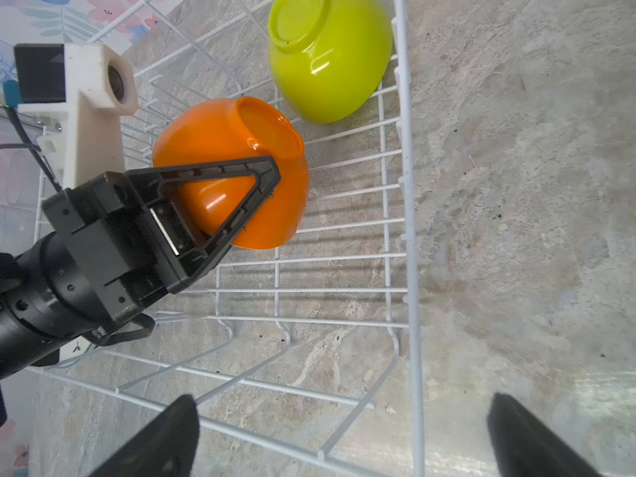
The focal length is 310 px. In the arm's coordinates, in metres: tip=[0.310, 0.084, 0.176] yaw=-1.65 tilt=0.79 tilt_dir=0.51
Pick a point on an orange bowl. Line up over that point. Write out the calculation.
Orange bowl: pixel (223, 126)
Where the gripper would land: (445, 337)
Error right in the image ~ -0.107 m
Error up in the image ~ 0.132 m
Image right, in the arm's axes = (cos(yaw), sin(yaw)) = (cos(-1.65), sin(-1.65)) = (-0.079, -0.997)
Image up, in the arm's axes = (-sin(yaw), cos(yaw)) = (0.997, -0.079)
Move = error right * image right + error up * image up = -0.107 * (-0.079, -0.997) + 0.132 * (0.997, -0.079) = (0.140, 0.096) m
New position = tip + move = (0.310, 0.084) + (0.140, 0.096) = (0.450, 0.180) m
Length of the move = sqrt(0.140**2 + 0.096**2) = 0.170 m
Already lined up (within 0.02 m)? 0.170 >= 0.02, so no
